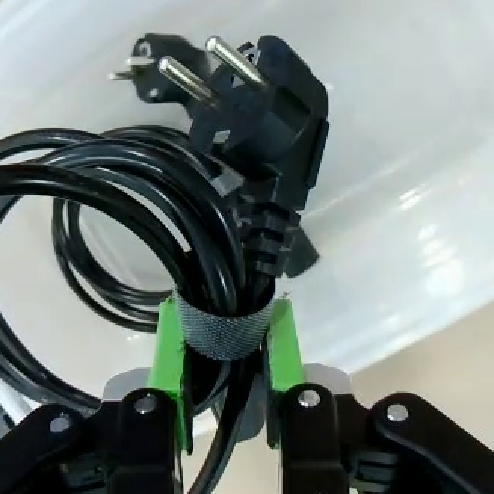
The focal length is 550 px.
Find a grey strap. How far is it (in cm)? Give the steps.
Location: (222, 337)
Endpoints: (182, 324), (264, 332)
Size in the image = √((264 − 182)² + (332 − 324)²) = 82 px
Actual size ≈ 2.1 cm
Depth = focal length × actual size / size in the image = 550 × 2.1 / 82 = 14.1 cm
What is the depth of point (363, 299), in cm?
26.0
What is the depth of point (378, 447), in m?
0.097
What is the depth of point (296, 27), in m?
0.301
